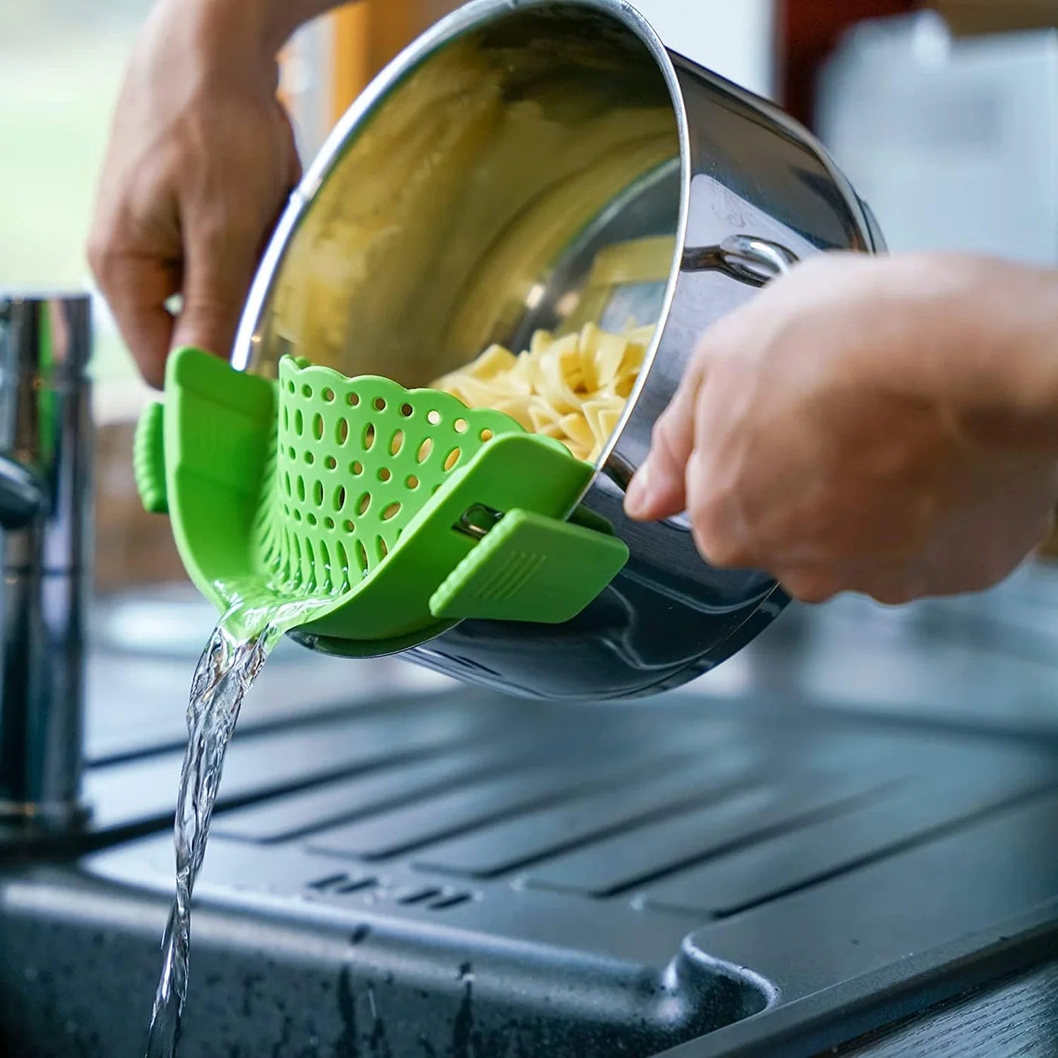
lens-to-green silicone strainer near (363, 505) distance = 0.97 metres
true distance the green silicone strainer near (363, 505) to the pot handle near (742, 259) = 0.17 metres
